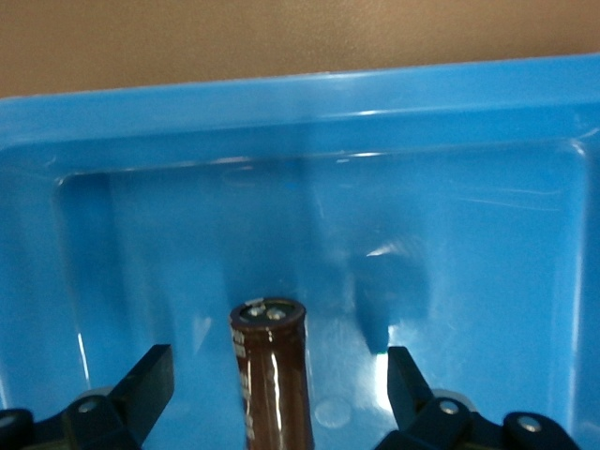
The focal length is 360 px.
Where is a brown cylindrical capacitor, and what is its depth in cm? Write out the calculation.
Position in the image: (267, 325)
Endpoints: (240, 377), (305, 372)
Size in pixels = √((305 − 240)² + (377 − 372)²) = 65 px
Physical size ≈ 2.4 cm
Depth = focal length × physical size ÷ size in pixels = 360 × 2.4 ÷ 65 = 13.3 cm
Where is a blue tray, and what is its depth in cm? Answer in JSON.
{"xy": [419, 203], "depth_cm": 14.8}
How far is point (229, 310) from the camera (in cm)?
15.5
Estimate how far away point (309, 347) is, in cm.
15.8
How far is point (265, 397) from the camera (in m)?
0.13
